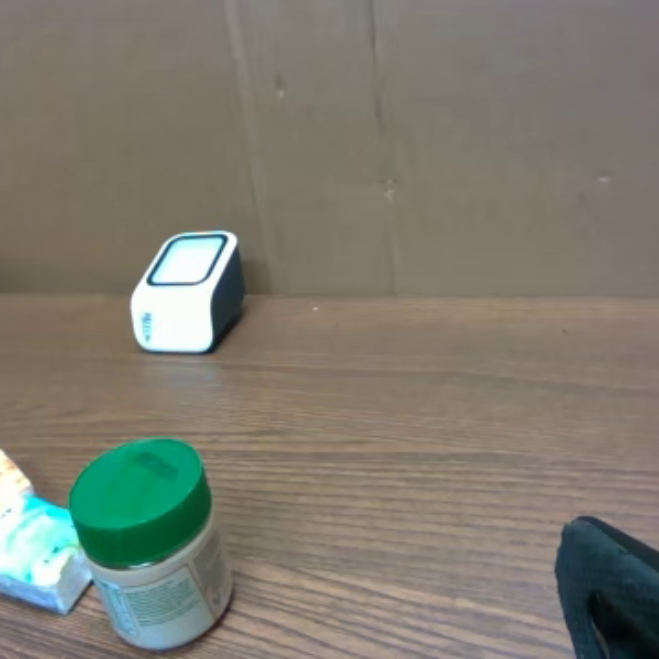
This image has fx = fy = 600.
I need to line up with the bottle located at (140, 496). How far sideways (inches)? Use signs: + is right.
-2.5
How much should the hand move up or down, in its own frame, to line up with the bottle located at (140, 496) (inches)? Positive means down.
4.5
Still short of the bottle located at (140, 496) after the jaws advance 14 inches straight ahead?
no
